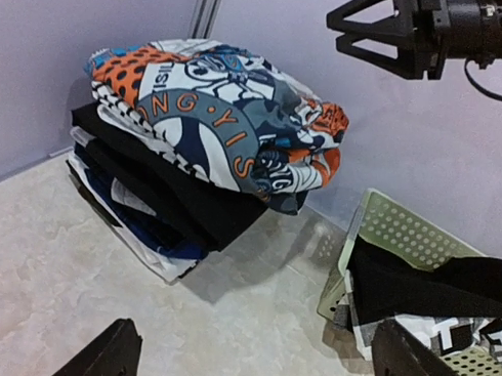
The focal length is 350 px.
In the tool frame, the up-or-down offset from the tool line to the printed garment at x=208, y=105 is 9mm up.
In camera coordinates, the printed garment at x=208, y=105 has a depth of 288mm.
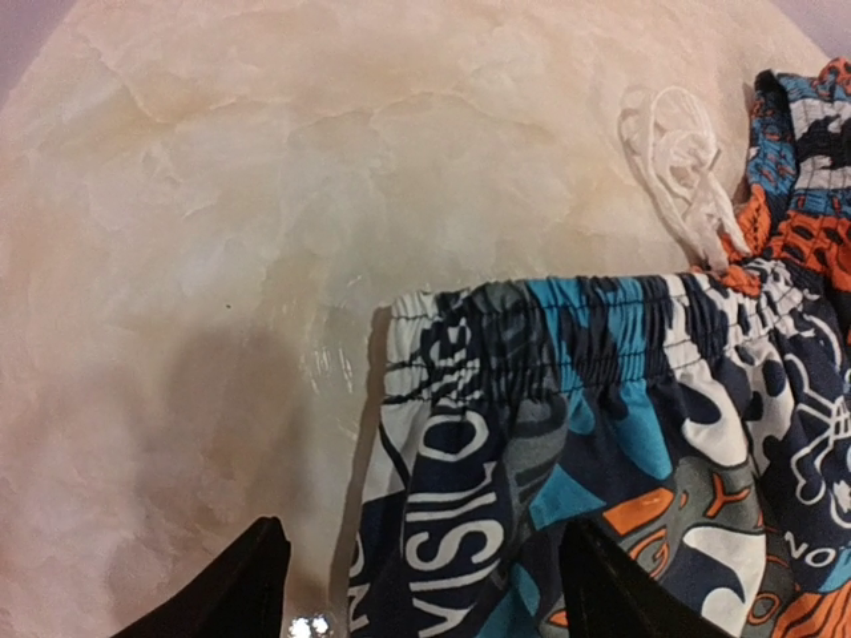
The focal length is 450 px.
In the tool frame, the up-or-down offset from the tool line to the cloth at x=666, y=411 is 16mm up.
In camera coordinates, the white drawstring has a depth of 162mm.
